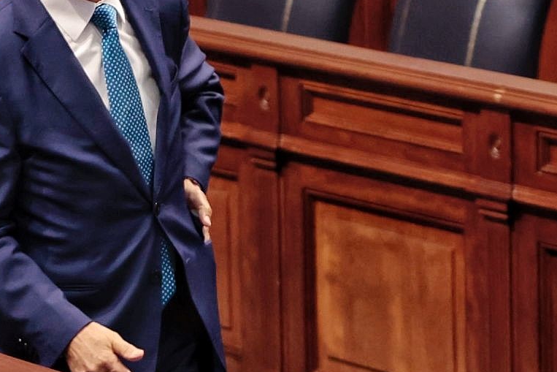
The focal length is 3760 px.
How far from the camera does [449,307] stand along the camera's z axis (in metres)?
6.76

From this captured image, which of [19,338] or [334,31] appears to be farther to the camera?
[334,31]

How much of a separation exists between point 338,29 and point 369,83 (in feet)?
3.94

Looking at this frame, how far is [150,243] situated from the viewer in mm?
5110

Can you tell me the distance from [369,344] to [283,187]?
400mm

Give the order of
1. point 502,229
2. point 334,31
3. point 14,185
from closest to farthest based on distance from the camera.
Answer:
1. point 14,185
2. point 502,229
3. point 334,31

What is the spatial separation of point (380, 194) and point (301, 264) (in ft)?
0.86

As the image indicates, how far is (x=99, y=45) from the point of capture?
510 cm

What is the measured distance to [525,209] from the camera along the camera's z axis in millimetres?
6543

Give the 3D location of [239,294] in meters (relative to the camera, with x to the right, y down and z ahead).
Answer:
(-0.08, 0.21, 7.32)

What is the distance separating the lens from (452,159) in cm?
675

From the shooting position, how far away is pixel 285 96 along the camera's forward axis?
721 centimetres

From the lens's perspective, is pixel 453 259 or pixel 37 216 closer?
pixel 37 216

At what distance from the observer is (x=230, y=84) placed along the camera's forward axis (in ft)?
24.2

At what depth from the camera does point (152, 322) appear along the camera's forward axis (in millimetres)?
5147

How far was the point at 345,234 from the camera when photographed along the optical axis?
706cm

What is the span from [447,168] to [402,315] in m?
0.31

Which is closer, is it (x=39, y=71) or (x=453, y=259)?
(x=39, y=71)

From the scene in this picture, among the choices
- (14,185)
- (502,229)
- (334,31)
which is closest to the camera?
(14,185)

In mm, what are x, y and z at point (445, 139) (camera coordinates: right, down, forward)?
(301, -84, 6783)

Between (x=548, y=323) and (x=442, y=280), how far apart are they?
0.32 m

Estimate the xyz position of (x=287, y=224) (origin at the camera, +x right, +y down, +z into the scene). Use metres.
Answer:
(0.02, 0.07, 7.19)

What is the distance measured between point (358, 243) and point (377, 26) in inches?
113
